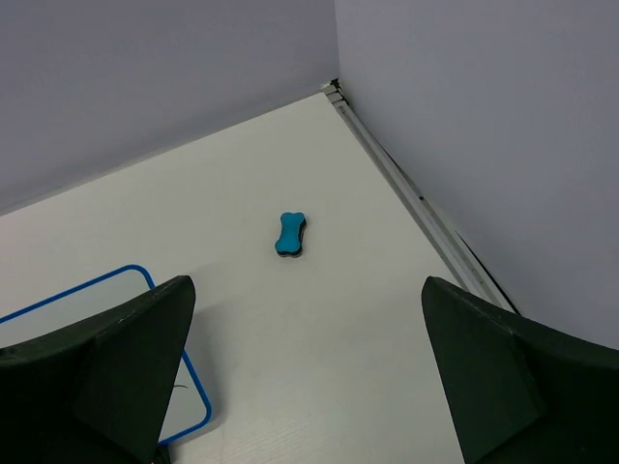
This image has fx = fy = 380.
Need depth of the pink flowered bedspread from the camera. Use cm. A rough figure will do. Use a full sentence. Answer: I don't see the pink flowered bedspread anywhere in the frame.
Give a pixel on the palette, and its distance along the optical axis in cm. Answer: I don't see any palette in this image.
Find the side rail and give the pixel. Answer: (416, 203)
